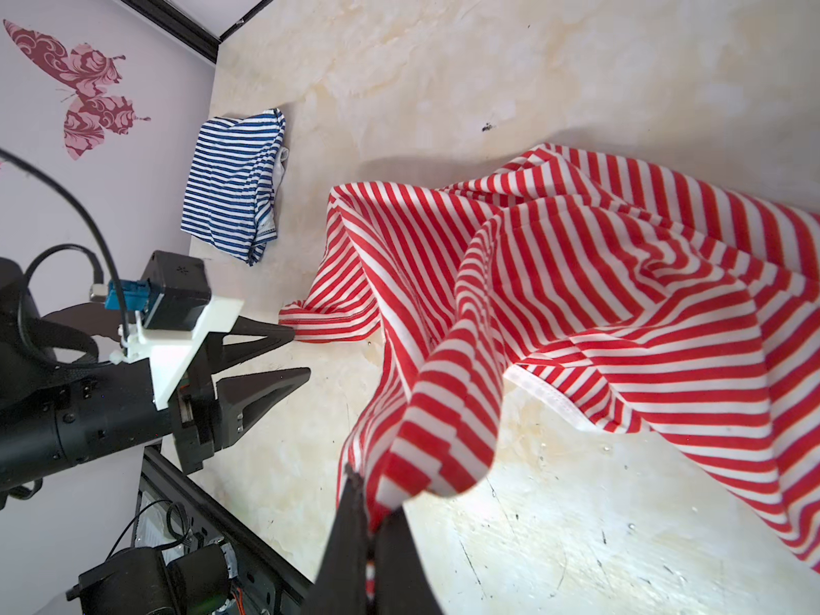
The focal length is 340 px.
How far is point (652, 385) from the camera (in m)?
0.178
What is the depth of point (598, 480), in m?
0.211
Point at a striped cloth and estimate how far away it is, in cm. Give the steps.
Position in the image: (227, 212)
Endpoints: (226, 252), (237, 119)
Size in pixels = √((237 - 226)² + (252 - 119)²) = 133 px
Physical size ≈ 18.5 cm
Depth = focal length × physical size / size in pixels = 340 × 18.5 / 133 = 47.3 cm
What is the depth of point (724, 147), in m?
0.194
